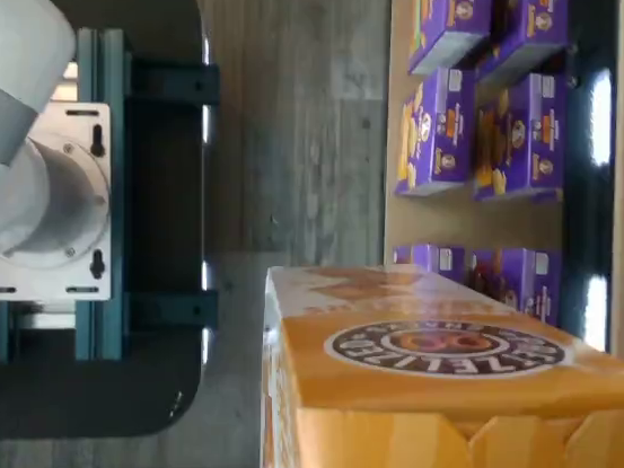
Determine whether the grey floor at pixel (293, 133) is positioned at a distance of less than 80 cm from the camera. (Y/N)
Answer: N
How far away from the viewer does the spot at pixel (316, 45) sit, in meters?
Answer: 1.101 m
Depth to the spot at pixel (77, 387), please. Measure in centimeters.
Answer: 71.1 cm
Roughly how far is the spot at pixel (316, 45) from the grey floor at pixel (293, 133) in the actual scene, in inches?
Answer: 5.8 in
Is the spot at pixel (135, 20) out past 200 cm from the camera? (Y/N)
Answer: N
